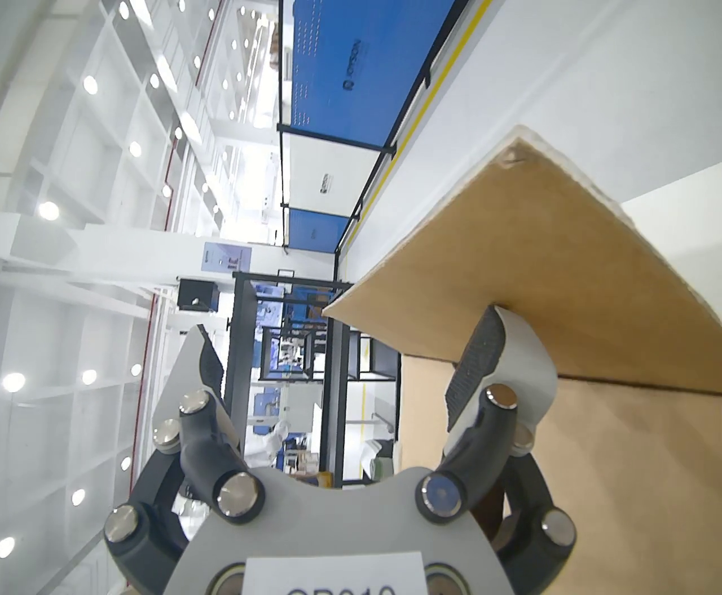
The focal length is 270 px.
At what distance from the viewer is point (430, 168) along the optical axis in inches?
77.48

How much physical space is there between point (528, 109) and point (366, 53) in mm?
1294

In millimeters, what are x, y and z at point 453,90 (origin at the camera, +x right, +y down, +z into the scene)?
(687, -1392, 1706)

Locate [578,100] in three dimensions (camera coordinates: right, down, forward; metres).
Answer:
(0.810, -0.715, 0.871)

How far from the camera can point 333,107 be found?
221.3cm

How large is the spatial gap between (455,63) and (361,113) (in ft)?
2.704

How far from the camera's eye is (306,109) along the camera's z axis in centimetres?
222.9

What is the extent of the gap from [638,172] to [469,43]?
1.486 m

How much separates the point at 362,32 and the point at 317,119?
786 mm

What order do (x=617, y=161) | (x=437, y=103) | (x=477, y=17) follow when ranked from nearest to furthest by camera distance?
(x=617, y=161) < (x=477, y=17) < (x=437, y=103)

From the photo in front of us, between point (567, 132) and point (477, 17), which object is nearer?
point (567, 132)

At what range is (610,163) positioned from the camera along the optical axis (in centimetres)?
77.4

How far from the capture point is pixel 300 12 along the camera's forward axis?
1.552 m

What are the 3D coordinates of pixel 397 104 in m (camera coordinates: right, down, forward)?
(0.390, -1.614, 2.160)

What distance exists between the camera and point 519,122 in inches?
45.33

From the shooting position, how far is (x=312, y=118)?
2.318 metres

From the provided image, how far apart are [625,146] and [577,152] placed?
0.546 feet

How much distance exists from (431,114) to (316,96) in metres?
0.926

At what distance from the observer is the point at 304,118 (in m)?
2.321

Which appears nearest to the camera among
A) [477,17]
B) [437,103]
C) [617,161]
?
[617,161]

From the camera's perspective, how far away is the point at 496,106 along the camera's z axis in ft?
4.265

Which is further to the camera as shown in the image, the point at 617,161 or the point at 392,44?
the point at 392,44
